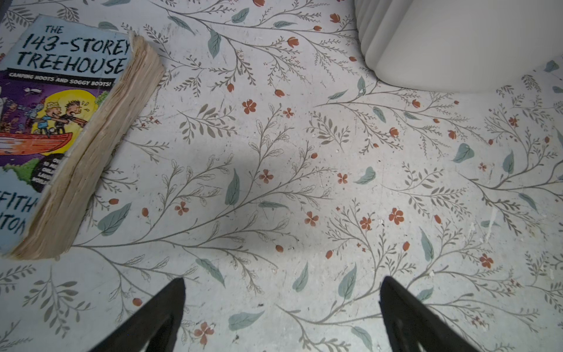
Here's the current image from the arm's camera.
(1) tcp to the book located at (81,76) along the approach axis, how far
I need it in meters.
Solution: 0.146
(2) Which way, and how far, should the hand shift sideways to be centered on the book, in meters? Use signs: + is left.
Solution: +0.186
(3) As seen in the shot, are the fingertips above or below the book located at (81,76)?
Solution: below
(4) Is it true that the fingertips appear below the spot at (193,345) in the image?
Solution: no
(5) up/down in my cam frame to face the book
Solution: up
